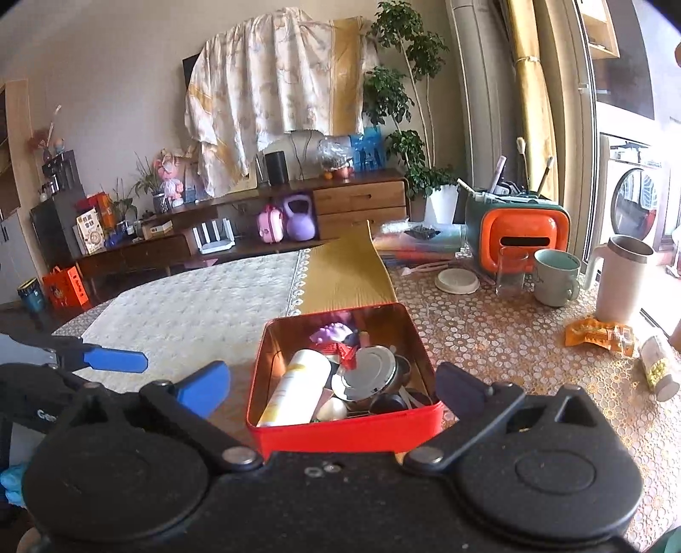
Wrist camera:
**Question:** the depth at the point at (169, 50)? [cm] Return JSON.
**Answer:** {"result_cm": 148.2}

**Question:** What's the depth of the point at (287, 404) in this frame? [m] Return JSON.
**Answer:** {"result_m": 0.282}

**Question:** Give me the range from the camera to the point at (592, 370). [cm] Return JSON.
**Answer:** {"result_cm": 30.2}

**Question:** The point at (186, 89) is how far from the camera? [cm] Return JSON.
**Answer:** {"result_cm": 161.2}

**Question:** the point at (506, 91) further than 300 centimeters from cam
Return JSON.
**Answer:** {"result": false}

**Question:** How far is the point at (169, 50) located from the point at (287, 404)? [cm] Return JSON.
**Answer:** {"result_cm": 238.8}

